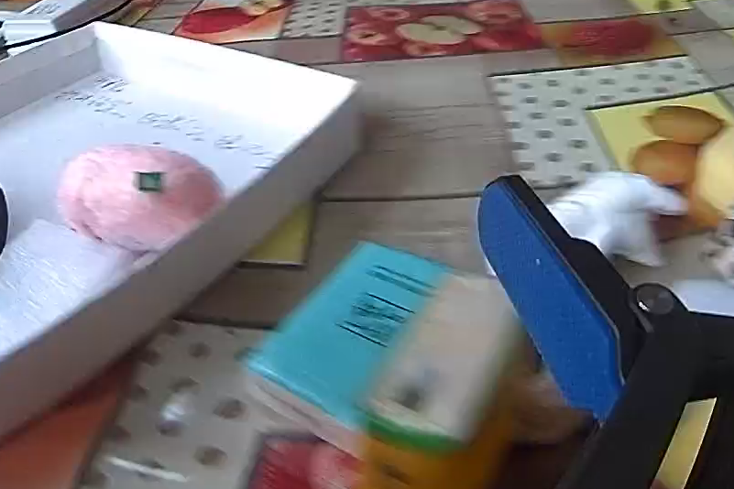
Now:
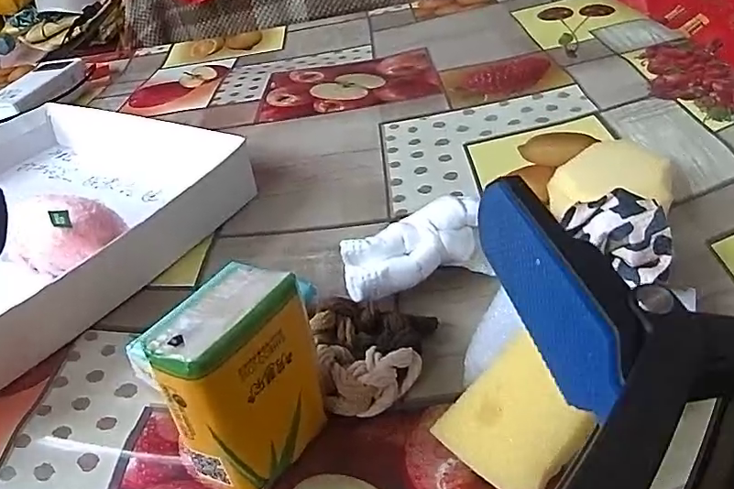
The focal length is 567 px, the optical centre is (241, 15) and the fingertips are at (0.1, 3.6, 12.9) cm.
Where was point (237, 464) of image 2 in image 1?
out of view
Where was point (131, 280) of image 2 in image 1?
[224, 258]
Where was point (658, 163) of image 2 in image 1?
out of view
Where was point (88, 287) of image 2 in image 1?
[179, 270]
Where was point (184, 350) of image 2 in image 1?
[427, 414]
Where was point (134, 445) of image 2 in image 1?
[251, 487]
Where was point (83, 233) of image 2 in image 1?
[176, 200]
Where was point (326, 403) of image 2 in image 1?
[516, 435]
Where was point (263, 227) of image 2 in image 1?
[374, 191]
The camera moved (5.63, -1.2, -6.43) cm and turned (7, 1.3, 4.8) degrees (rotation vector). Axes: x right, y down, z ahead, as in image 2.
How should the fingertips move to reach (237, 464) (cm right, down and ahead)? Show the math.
In image 1: out of view, so can't triangulate
Estimated depth ≈ 13.6 cm
Right of the camera ≈ -0.1 cm
Down from the camera ≈ 14.1 cm
Offset = (right, down, depth) − fingertips = (-0.1, 14.1, 13.6) − (0.1, 3.6, 12.9) = (-0.2, 10.5, 0.7) cm
Would closing now pinch that exact spot? no
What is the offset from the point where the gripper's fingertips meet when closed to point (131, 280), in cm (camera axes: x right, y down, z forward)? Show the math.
In image 1: (224, 258)
Lens distortion: too large to triangulate
Estimated depth ≈ 27.5 cm
Right of the camera ≈ -5.9 cm
Down from the camera ≈ 14.2 cm
Offset = (right, down, depth) − fingertips = (-5.9, 14.2, 27.5) − (0.1, 3.6, 12.9) = (-6.0, 10.6, 14.6) cm
Would closing now pinch that exact spot? no
